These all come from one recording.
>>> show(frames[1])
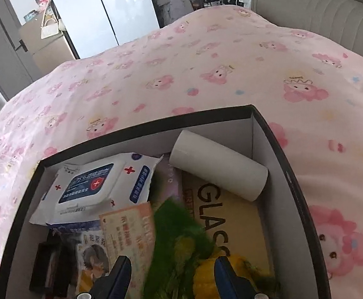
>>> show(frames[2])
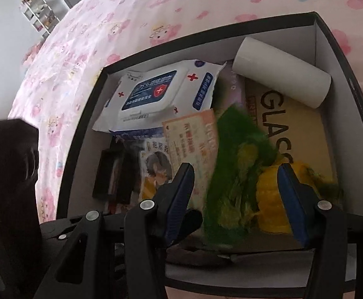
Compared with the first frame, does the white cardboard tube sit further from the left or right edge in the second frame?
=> left
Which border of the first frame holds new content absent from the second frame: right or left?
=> right
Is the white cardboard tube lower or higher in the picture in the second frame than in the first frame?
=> higher
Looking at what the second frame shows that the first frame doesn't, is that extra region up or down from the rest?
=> down
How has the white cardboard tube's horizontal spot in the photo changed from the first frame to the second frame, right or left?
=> right
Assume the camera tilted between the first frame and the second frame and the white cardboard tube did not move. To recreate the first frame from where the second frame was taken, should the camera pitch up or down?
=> up
